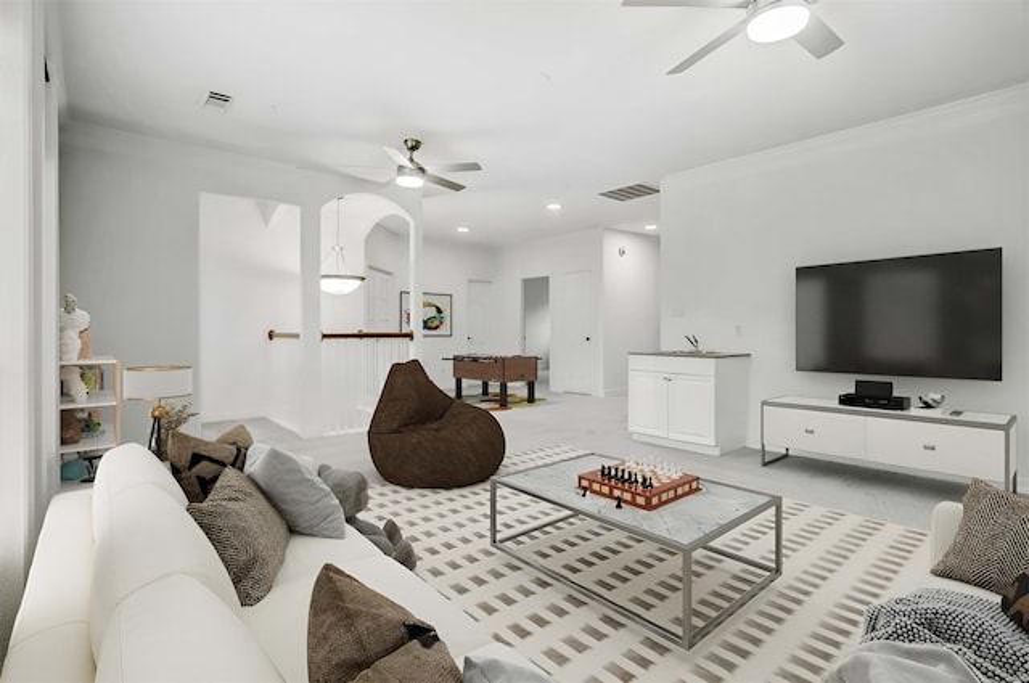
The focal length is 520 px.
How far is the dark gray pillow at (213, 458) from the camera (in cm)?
183.8
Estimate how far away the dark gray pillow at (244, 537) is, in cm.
148.0
